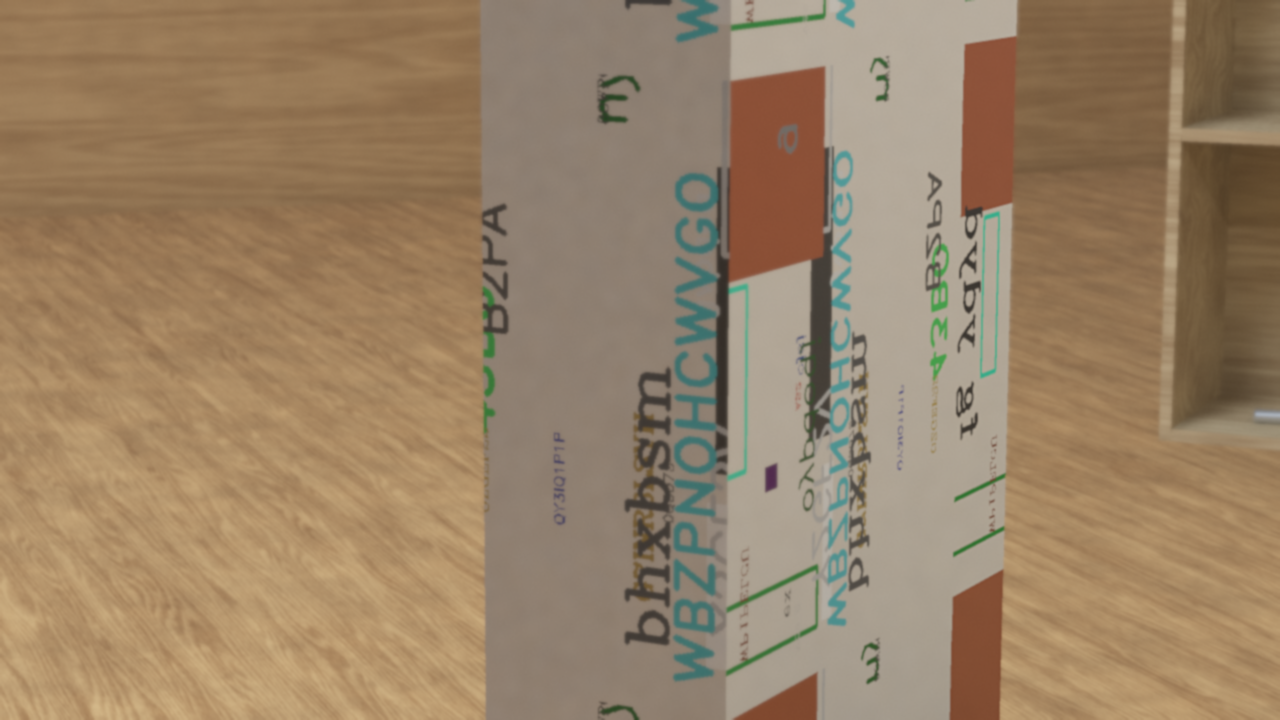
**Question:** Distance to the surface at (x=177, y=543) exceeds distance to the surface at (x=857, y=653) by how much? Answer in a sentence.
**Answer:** The depth of the surface at (x=177, y=543) minus the depth of the surface at (x=857, y=653) comes out to 158.5 cm.

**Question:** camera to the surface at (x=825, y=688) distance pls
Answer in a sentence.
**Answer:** From where the picture was taken, the surface at (x=825, y=688) is about 43.5 cm away.

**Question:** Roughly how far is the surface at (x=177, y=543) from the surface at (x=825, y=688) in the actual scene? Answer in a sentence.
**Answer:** From the surface at (x=177, y=543) to the surface at (x=825, y=688) it is 163.2 cm.

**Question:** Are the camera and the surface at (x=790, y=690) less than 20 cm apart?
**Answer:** Nope.

